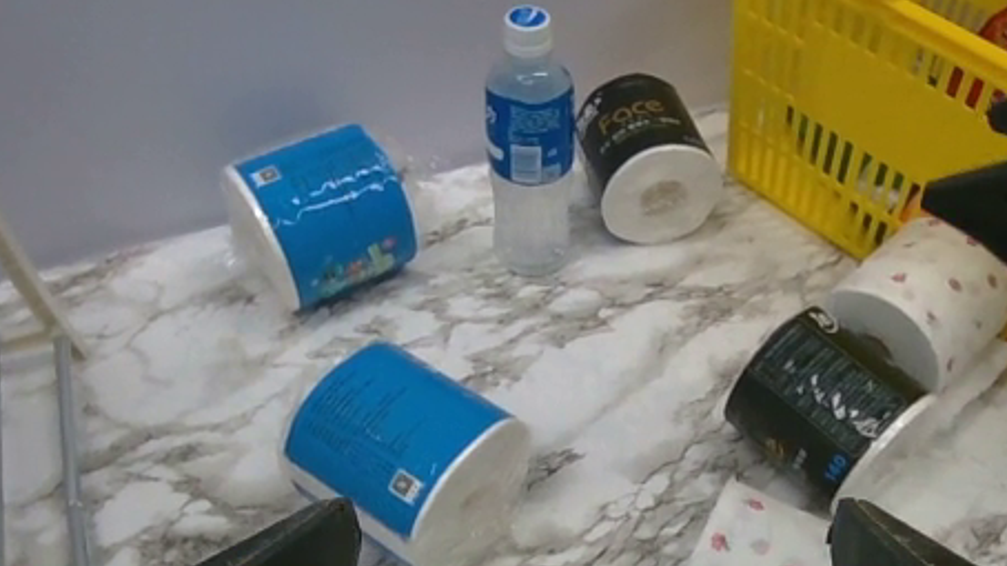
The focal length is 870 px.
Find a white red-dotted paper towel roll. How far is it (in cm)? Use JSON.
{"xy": [932, 294], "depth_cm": 58.4}
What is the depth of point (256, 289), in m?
0.680
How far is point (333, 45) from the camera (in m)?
0.659
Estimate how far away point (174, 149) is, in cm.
66.0
